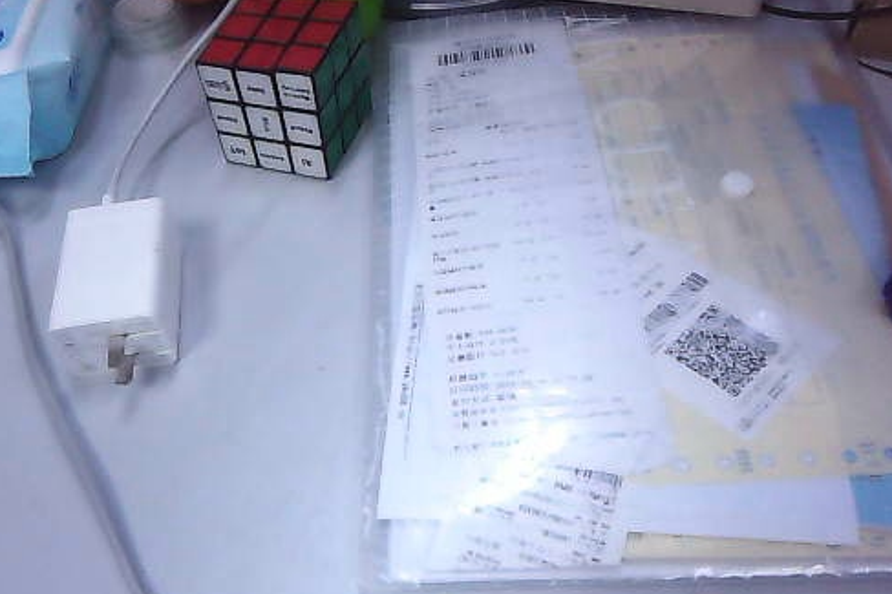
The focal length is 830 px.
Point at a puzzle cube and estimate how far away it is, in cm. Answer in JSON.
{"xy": [284, 70], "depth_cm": 35.5}
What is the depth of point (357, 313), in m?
0.34
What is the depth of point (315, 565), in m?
0.28
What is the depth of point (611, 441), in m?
0.28
